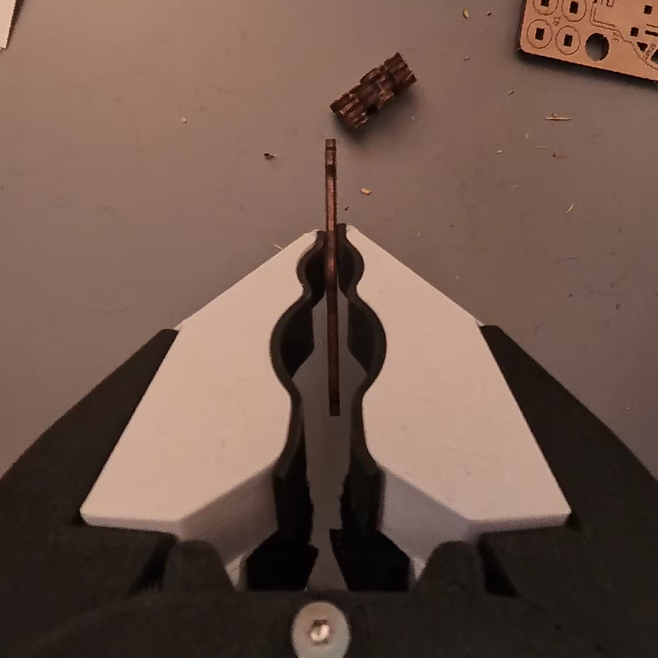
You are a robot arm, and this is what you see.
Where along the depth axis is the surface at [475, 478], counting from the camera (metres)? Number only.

0.071

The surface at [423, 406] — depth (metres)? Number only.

0.081

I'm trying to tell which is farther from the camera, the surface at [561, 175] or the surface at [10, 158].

surface at [561, 175]

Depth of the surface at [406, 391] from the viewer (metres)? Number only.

0.084

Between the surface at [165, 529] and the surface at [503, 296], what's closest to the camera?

surface at [165, 529]

